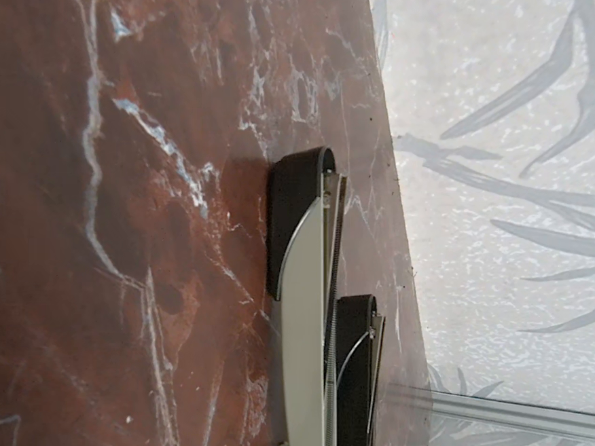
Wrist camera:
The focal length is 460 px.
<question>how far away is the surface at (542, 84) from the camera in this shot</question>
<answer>48.2 centimetres</answer>
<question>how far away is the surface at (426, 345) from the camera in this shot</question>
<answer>84.9 centimetres</answer>
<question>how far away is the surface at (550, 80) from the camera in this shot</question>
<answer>47.9 centimetres</answer>
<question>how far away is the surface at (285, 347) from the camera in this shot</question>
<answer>21.5 centimetres</answer>
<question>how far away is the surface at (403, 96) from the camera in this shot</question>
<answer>50.8 centimetres</answer>
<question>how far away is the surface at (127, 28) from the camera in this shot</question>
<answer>13.0 centimetres</answer>
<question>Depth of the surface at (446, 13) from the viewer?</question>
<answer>44.9 centimetres</answer>
